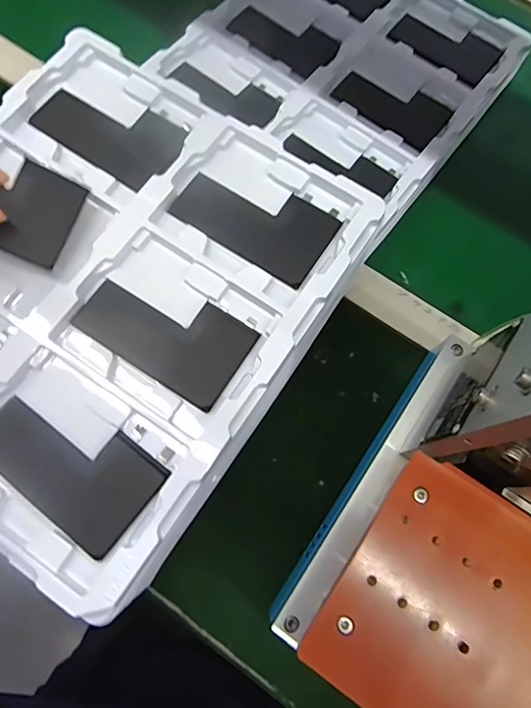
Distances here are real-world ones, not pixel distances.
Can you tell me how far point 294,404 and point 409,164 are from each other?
0.245 metres

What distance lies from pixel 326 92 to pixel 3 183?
0.311 meters

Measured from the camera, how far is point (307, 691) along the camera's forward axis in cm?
35.0

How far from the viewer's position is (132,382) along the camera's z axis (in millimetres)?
296

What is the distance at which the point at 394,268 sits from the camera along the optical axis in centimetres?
45.1

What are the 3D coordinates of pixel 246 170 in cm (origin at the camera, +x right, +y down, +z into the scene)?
(-1.4, -13.3, 34.0)

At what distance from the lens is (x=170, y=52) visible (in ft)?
1.507

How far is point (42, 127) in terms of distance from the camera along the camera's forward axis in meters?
0.355

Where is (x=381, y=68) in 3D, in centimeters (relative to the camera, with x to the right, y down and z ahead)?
(11.6, -28.6, 47.1)

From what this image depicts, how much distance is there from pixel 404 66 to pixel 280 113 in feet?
0.473

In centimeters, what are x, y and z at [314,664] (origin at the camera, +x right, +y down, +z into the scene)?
(2.6, 16.8, 25.5)

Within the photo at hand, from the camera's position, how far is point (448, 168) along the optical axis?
486mm

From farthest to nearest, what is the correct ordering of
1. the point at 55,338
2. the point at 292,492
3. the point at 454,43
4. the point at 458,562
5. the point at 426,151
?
the point at 454,43
the point at 426,151
the point at 292,492
the point at 55,338
the point at 458,562

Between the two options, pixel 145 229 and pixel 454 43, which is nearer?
pixel 145 229

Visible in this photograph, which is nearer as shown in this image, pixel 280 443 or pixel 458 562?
pixel 458 562

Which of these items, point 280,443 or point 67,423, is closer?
point 67,423

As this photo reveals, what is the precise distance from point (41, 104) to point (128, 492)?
0.962 ft

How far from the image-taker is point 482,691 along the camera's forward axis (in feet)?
0.826

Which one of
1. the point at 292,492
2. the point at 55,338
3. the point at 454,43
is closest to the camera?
the point at 55,338

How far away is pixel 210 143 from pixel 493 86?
0.310 metres

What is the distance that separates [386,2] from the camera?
49.7cm

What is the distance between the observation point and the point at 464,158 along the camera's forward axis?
19.34 inches

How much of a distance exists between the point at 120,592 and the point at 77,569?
0.028 metres
